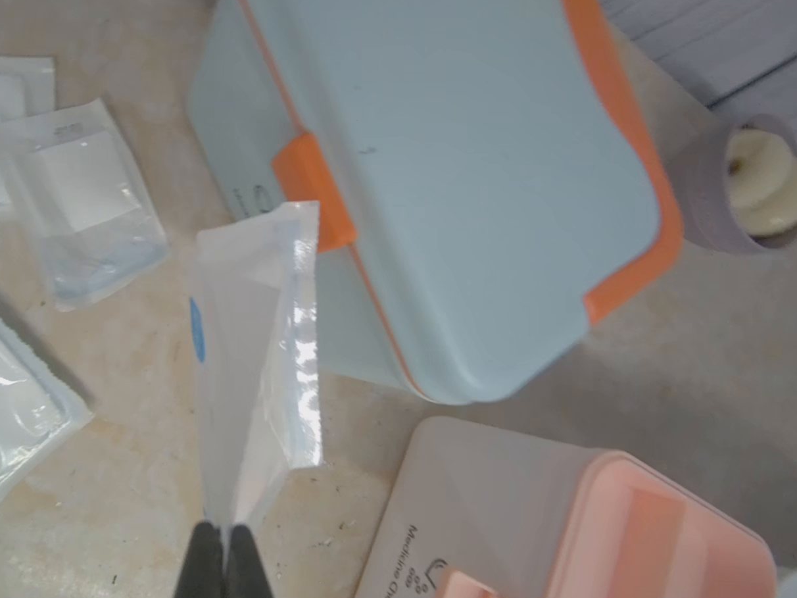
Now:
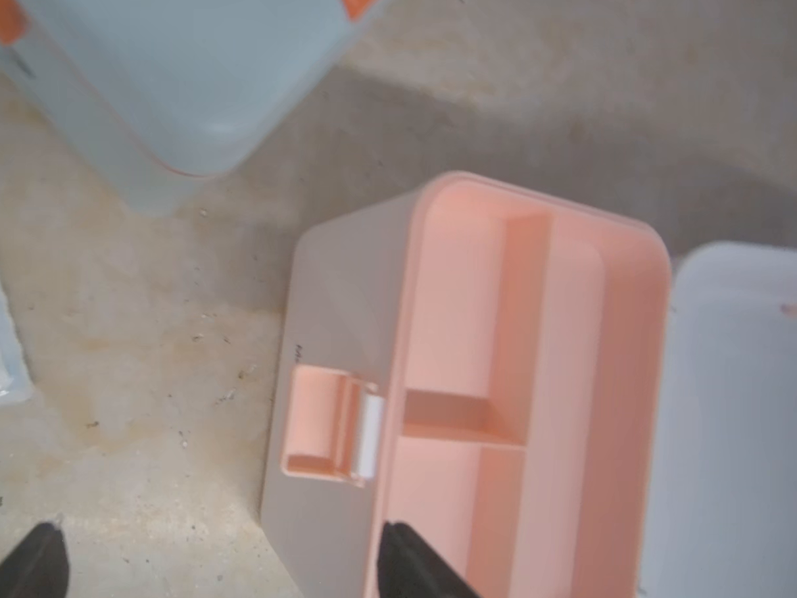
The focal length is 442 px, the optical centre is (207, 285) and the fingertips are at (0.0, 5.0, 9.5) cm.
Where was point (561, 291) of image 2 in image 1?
[673, 569]
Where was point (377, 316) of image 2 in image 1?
[529, 549]
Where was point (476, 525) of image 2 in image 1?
out of view
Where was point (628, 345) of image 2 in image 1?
out of view
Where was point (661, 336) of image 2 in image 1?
out of view
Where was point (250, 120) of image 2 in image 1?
[508, 390]
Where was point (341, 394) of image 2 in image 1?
out of view
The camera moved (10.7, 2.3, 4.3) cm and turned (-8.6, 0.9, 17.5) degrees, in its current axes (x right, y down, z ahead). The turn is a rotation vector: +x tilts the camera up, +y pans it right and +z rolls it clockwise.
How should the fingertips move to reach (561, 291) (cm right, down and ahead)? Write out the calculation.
In image 1: (673, 569)
Lens distortion: small
Without the rotation = (673, 569) rotated by (8.6, -0.9, -17.5) degrees = (683, 344)
Parallax in x = 683 - 561 = 122 px
Pixels from centre = 683 - 207 = 476 px
Depth = (focal length * move right - pixels from centre * move ahead) / parallax = (442 * 10.7 - 476 * 4.3) / 122 = (4729.4 - 2046.8) / 122 = 2682.6 / 122 = 22.0 cm
Right of the camera = (x - centre x) * depth / focal length = (561 - 207) * 22.0 / 442 = 17.6 cm
Down from the camera = (y - centre y) * depth / focal length = (291 - 285) * 22.0 / 442 = 0.3 cm
Offset = (right, down, depth) - fingertips = (17.6, 0.3, 22.0) - (0.0, 5.0, 9.5) = (17.6, -4.7, 12.5) cm
Would closing now pinch that exact spot? no
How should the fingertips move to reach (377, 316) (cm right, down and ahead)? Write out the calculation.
In image 1: (529, 549)
Lens distortion: small
Without the rotation = (529, 549) rotated by (8.6, -0.9, -17.5) degrees = (551, 367)
Parallax in x = 551 - 377 = 174 px
Pixels from centre = 551 - 207 = 344 px
Depth = (focal length * move right - pixels from centre * move ahead) / parallax = (442 * 10.7 - 344 * 4.3) / 174 = (4729.4 - 1479.2) / 174 = 3250.2 / 174 = 18.7 cm
Right of the camera = (x - centre x) * depth / focal length = (377 - 207) * 18.7 / 442 = 7.2 cm
Down from the camera = (y - centre y) * depth / focal length = (316 - 285) * 18.7 / 442 = 1.3 cm
Offset = (right, down, depth) - fingertips = (7.2, 1.3, 18.7) - (0.0, 5.0, 9.5) = (7.2, -3.7, 9.2) cm
Would closing now pinch that exact spot? no
